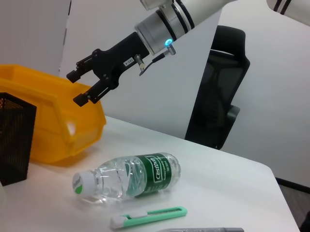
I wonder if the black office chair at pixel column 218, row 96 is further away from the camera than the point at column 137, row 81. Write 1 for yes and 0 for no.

1

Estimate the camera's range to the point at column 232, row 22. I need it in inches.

around 89.2 inches

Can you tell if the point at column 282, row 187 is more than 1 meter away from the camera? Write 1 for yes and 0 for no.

1

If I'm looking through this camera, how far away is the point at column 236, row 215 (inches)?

around 18.7 inches

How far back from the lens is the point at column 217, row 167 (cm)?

around 66.0 centimeters

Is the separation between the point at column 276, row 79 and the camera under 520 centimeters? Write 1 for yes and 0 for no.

1

